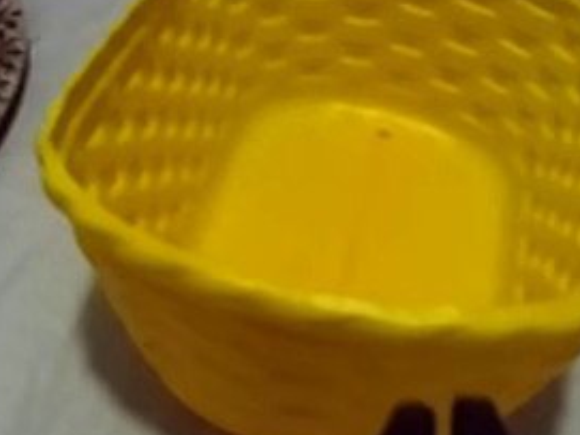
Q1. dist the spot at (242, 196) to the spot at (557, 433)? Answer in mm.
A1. Approximately 163 millimeters

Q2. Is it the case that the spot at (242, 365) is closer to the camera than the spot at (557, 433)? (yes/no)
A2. Yes

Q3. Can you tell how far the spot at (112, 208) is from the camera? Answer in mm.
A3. Approximately 272 millimeters

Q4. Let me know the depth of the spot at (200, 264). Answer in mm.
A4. Approximately 198 millimeters

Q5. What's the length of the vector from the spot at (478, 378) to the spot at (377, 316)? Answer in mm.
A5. Approximately 38 millimeters

